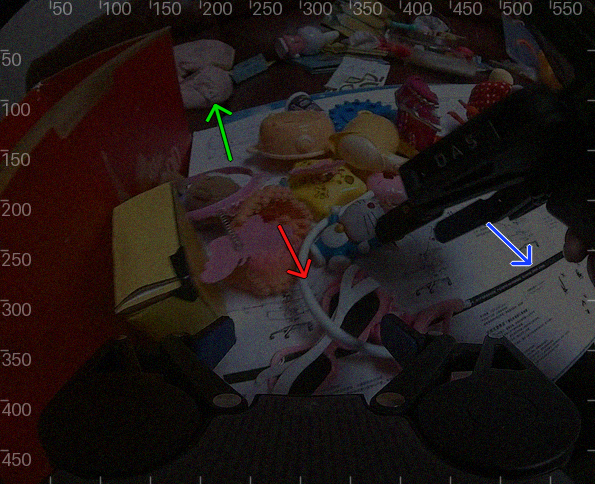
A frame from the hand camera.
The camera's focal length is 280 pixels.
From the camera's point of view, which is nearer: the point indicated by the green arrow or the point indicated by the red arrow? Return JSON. {"result": "point indicated by the red arrow"}
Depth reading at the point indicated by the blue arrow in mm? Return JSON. {"result_mm": 243}
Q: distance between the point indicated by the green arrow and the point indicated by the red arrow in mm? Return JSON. {"result_mm": 594}
